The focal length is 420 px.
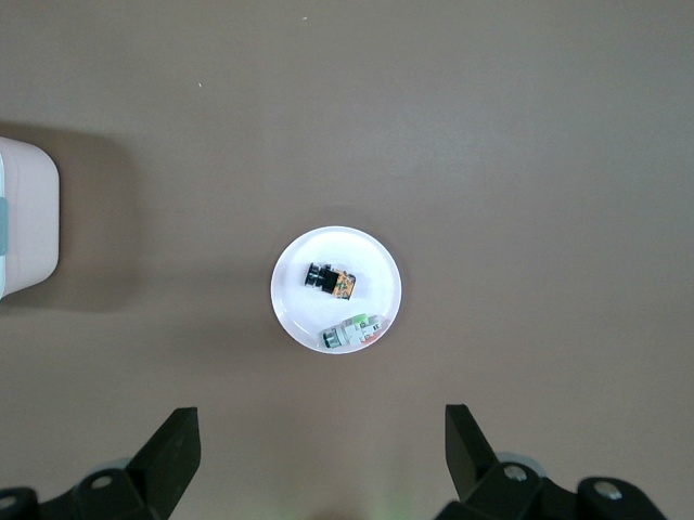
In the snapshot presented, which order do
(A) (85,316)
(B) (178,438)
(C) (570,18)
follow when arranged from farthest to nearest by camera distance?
(A) (85,316) → (C) (570,18) → (B) (178,438)

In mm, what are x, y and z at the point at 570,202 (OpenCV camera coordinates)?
(315, -85, 592)

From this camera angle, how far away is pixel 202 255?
23.81 inches

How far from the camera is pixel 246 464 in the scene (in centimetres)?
65.1

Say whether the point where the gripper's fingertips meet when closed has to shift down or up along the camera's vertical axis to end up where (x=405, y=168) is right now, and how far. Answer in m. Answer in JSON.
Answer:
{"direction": "up", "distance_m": 0.190}

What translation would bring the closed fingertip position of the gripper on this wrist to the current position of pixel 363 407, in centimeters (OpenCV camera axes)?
(3.3, 16.3, 47.4)

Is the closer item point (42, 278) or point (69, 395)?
point (42, 278)

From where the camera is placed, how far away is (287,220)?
598 mm

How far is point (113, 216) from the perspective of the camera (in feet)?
1.96

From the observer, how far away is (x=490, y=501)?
3.66 inches

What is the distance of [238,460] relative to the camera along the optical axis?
25.62 inches

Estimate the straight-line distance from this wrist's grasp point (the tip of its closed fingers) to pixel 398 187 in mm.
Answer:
464

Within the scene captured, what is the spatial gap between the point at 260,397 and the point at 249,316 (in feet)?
0.41

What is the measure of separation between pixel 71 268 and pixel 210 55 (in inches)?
14.36

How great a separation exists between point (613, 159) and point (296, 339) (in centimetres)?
51.4

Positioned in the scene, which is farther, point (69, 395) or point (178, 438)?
point (69, 395)

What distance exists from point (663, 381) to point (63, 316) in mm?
906

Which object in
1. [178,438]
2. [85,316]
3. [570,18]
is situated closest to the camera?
[178,438]

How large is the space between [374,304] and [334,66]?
336 mm

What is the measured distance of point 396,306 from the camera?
60.1 centimetres

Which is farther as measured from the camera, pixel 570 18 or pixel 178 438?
pixel 570 18

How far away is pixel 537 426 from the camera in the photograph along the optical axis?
641mm

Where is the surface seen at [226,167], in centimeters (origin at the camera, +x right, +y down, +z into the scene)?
(-17.3, -13.2, 58.7)

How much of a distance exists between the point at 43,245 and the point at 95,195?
0.310 feet

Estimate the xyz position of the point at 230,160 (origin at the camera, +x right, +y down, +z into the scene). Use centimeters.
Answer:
(-16.6, -14.1, 58.6)

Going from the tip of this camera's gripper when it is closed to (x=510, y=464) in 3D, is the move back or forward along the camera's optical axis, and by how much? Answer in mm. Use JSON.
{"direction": "back", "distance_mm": 55}

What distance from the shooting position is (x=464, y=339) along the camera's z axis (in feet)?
2.04
